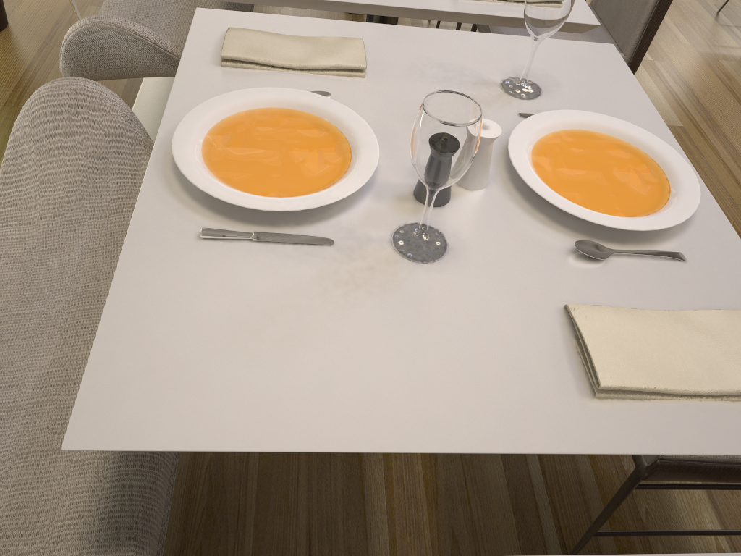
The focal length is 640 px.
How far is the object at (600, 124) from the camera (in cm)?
108.2
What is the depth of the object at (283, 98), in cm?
101.9
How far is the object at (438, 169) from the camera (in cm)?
85.1
